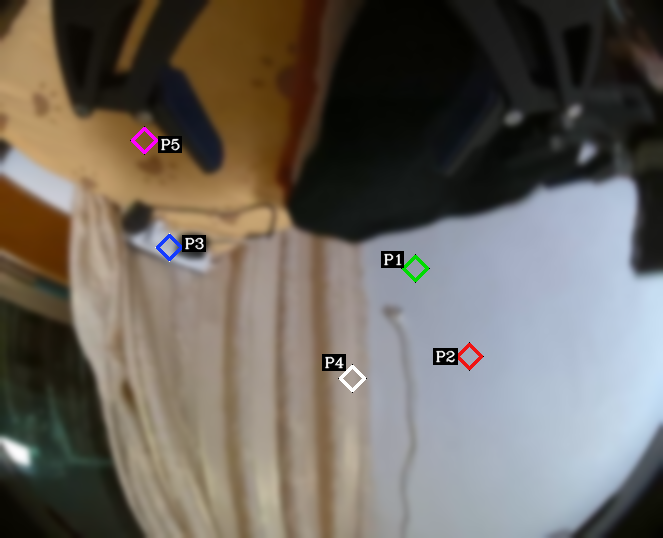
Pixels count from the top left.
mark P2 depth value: 73 cm
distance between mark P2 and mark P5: 101 cm
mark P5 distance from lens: 23 cm
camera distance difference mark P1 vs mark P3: 50 cm
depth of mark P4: 72 cm
